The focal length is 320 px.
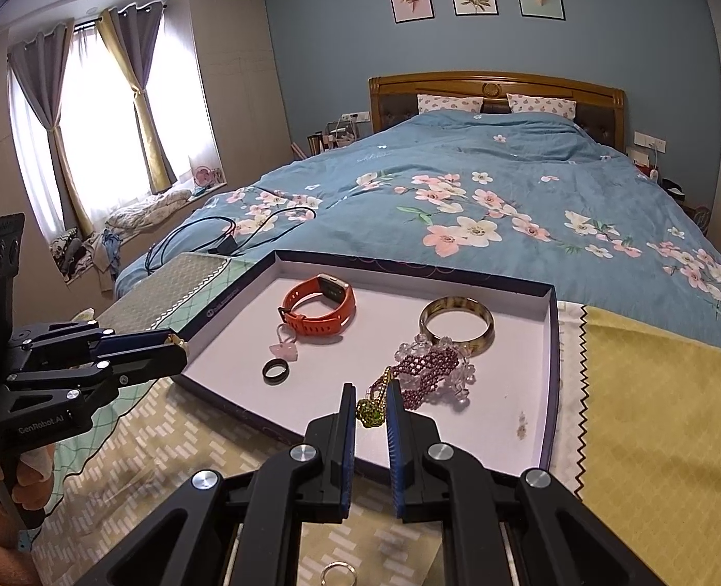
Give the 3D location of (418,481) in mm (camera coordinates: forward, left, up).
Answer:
(70, -15, -48)

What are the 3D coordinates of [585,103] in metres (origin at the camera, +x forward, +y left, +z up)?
(1.316, -1.355, 1.195)

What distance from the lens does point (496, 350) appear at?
0.23 m

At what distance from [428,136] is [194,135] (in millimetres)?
1905

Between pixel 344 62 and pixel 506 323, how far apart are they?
262.8 centimetres

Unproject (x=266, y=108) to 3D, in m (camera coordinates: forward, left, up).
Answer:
(2.403, 0.833, 1.649)

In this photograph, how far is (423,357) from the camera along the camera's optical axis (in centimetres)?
21.7

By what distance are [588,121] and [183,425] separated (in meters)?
2.23

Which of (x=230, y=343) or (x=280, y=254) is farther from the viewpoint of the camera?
(x=280, y=254)

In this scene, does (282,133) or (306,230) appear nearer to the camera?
(306,230)

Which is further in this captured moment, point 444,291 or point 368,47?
point 368,47

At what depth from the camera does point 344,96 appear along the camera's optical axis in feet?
7.41

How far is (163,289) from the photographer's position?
1.334 ft

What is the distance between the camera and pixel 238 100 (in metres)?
2.13

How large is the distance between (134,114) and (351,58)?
5.792 ft

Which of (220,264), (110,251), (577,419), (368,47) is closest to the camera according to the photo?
(577,419)

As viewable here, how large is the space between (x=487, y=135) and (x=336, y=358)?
158.4 cm

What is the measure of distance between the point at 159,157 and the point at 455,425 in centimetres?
269.3

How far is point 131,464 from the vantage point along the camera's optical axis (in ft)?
0.57

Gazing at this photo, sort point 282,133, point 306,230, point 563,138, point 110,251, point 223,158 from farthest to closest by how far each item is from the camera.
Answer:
point 282,133 > point 223,158 > point 110,251 > point 563,138 > point 306,230

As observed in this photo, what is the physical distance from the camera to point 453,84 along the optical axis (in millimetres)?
1735

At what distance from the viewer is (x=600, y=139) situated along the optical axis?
1369 mm

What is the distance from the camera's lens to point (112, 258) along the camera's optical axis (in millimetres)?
1586
